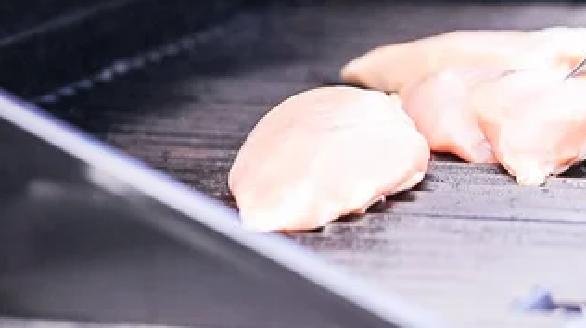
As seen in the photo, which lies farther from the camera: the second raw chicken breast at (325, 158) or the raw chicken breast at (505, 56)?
raw chicken breast
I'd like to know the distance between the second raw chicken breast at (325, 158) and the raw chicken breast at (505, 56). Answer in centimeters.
25.3
